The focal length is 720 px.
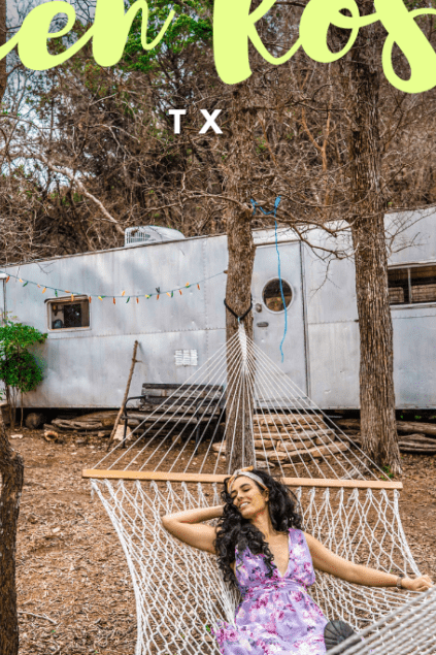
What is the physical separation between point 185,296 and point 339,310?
1.53 meters

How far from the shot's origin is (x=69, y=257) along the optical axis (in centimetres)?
783

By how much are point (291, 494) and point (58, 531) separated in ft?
7.36

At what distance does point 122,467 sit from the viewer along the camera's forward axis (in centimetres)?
613

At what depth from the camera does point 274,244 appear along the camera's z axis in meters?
6.61

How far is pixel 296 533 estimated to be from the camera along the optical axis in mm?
2395

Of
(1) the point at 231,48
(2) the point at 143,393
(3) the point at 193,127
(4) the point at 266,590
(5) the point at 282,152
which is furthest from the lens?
(3) the point at 193,127

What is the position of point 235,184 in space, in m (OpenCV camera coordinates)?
(0.10, -0.82, 4.16)

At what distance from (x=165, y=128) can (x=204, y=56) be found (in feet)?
4.40

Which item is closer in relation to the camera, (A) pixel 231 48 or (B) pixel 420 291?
(A) pixel 231 48

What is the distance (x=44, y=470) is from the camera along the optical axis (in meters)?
6.21

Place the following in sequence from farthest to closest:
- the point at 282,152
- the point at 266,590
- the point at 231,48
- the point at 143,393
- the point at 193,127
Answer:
the point at 193,127 > the point at 282,152 > the point at 143,393 > the point at 231,48 > the point at 266,590

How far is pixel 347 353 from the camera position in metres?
6.43

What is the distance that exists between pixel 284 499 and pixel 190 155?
32.8ft

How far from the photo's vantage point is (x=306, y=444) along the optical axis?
20.4 feet

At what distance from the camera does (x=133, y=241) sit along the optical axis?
7.79m

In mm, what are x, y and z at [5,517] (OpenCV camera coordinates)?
(-753, 673, 2538)

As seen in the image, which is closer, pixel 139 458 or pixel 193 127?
pixel 139 458

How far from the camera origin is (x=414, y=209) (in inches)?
242

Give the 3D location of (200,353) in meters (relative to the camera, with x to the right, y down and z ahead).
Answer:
(-0.17, 0.25, 6.97)

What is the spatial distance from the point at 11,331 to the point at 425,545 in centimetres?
526

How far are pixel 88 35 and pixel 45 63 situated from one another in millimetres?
288
